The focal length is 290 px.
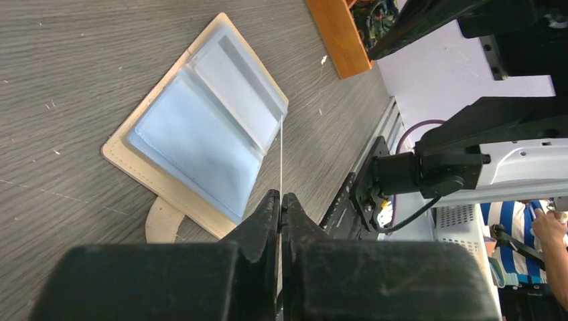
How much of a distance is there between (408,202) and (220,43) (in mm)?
456

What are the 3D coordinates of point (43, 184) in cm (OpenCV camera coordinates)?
(-10.9, 1.0, 13.0)

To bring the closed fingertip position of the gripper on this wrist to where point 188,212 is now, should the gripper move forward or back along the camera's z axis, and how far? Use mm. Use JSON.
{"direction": "forward", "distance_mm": 33}

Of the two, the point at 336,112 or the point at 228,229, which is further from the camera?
the point at 336,112

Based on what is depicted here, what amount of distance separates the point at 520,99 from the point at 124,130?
0.26 metres

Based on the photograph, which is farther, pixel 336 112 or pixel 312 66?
pixel 336 112

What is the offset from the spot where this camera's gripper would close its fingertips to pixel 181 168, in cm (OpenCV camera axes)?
(-6.1, -1.4, 3.1)

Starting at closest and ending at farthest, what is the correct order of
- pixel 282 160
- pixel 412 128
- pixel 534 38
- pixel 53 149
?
1. pixel 53 149
2. pixel 534 38
3. pixel 282 160
4. pixel 412 128

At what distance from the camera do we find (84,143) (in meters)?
0.15

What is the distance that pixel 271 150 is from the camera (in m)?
0.27

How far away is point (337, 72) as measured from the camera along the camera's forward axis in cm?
43.7

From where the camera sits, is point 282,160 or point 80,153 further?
point 282,160

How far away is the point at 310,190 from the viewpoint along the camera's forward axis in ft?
1.03

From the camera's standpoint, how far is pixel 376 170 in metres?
0.44

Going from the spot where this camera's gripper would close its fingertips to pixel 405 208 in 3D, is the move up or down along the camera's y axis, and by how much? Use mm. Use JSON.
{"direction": "down", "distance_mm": 68}

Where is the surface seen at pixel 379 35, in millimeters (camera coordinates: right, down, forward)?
(138, -184, 414)

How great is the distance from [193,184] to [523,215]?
63.25 inches

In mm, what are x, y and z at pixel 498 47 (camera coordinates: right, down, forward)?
(156, -84, 209)

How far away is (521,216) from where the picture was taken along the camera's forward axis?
128.9 cm

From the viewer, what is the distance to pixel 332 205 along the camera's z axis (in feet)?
1.16

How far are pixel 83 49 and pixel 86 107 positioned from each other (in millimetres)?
33

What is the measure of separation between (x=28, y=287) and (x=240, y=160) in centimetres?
13.9

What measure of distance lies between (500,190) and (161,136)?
758 mm

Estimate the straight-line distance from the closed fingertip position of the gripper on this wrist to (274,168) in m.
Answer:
0.12

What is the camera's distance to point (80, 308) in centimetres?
3.0

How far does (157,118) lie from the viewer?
0.567 feet

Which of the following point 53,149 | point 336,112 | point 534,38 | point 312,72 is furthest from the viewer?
point 336,112
